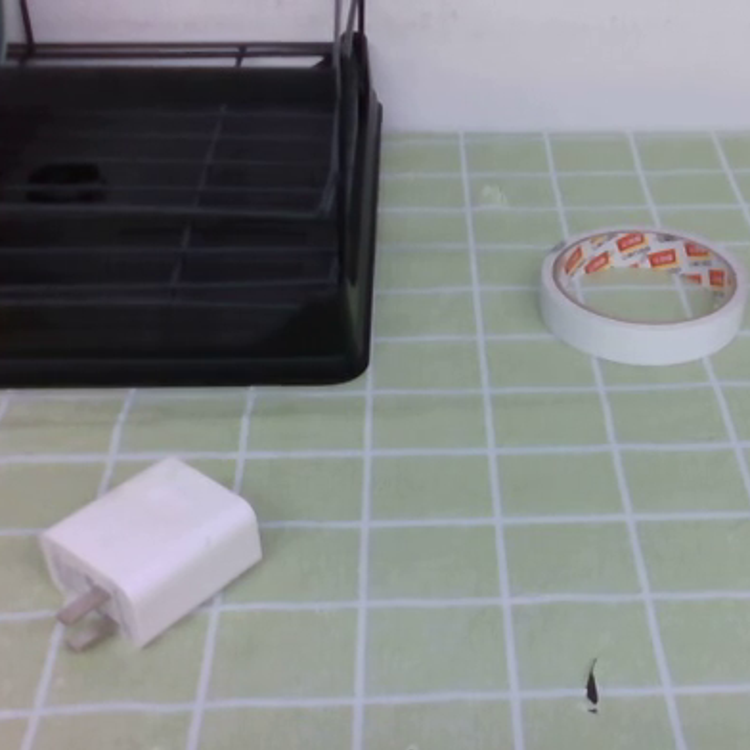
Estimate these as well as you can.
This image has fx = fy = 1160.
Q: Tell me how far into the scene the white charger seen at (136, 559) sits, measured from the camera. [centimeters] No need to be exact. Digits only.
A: 36
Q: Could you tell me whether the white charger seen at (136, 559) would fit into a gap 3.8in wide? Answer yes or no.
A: Yes
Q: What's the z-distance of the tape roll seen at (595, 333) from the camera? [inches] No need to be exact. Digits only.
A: 20
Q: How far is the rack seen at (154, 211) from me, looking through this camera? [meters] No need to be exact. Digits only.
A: 0.47
